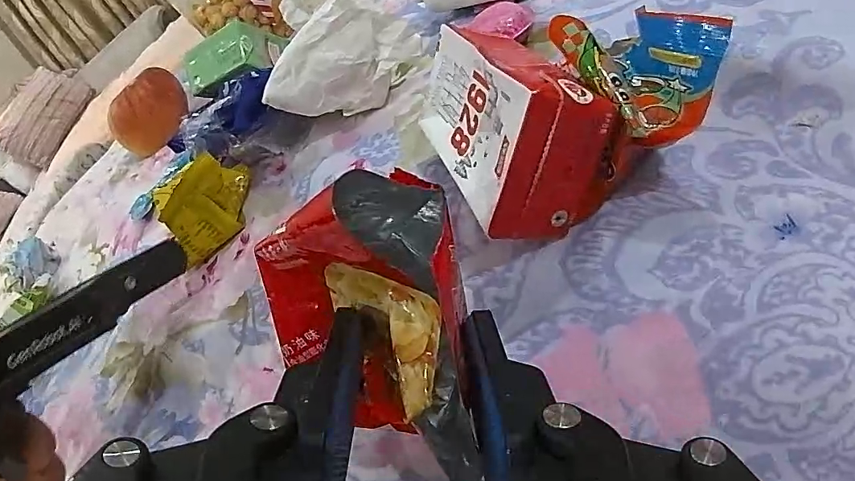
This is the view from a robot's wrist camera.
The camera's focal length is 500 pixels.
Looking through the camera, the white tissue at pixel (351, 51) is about 25.3cm away.
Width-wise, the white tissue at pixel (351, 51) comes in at 6.0cm.
